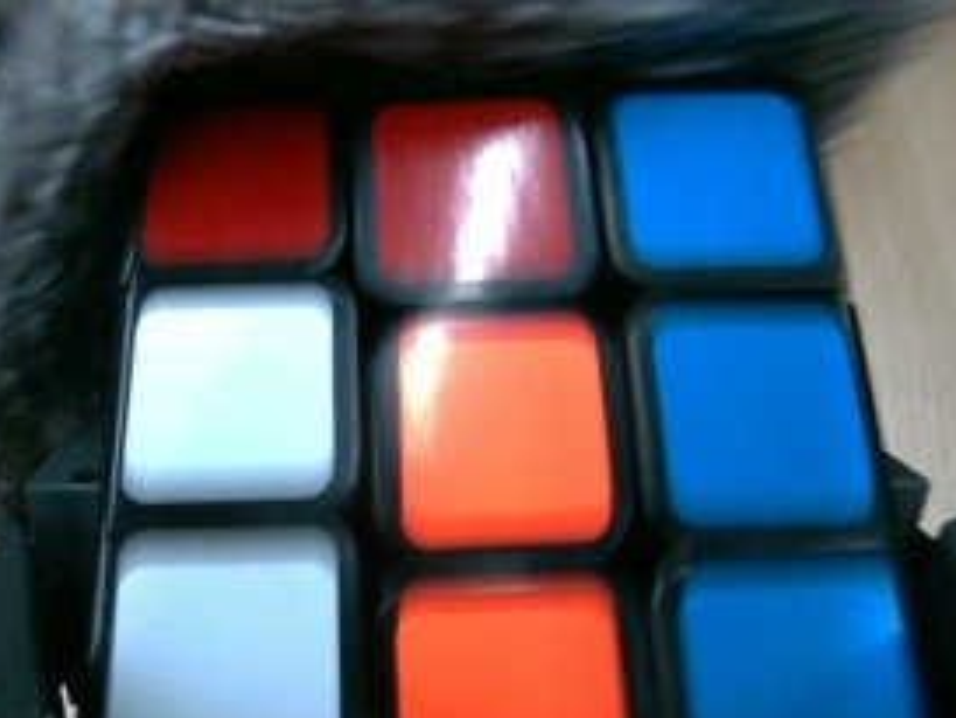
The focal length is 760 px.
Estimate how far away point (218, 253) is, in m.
0.075
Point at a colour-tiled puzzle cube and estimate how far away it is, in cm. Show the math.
Location: (485, 457)
Endpoints: (111, 473), (881, 457)
Size in the image = sqrt((881 - 111)**2 + (473 - 457)**2) = 770 px
Physical size ~ 7.1 cm
Depth = focal length * physical size / size in the image = 760 * 7.1 / 770 = 7.0 cm
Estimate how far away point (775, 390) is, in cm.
7.0
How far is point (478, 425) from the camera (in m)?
0.070
